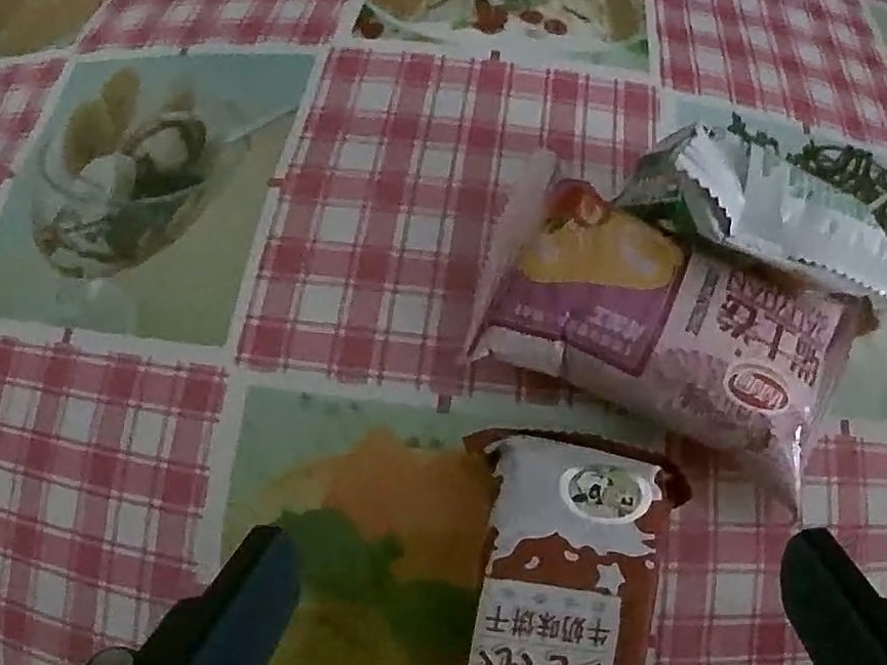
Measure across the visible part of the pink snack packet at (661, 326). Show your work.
Physical size ≈ 9.6 cm
Opposite edges: (491, 247), (826, 403)
Size in the image = √((826 - 491)² + (403 - 247)²) = 370 px
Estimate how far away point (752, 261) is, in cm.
15.0
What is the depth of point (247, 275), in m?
0.170
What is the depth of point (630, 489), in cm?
13.8
